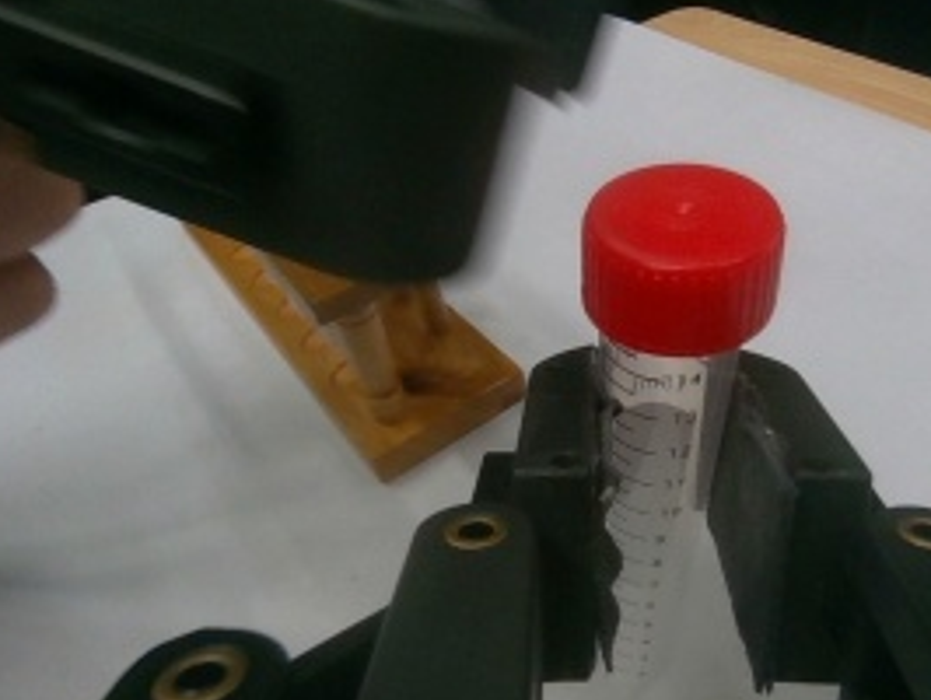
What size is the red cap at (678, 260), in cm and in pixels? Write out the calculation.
True size ≈ 1.7 cm
Opposite edges: (586, 260), (778, 260)
Size in pixels = 778 − 586 = 192 px
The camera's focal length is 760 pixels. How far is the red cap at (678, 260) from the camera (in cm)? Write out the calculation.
Distance from the camera = focal length × true size / size in pixels = 760 × 1.7 / 192 = 6.7 cm
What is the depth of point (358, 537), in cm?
26.7
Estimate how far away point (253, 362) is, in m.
0.342
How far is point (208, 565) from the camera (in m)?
0.265
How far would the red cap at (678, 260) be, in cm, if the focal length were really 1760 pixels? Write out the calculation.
Distance from the camera = focal length × true size / size in pixels = 1760 × 1.7 / 192 = 15.6 cm
